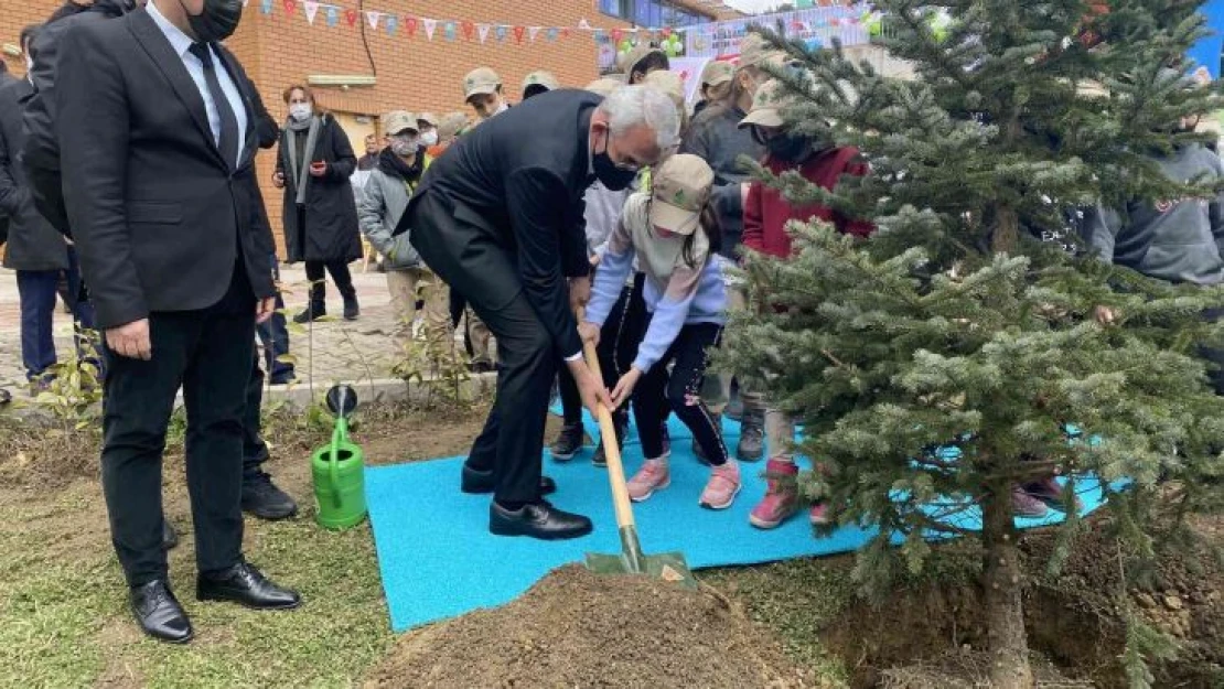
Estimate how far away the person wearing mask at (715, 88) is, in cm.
513.3
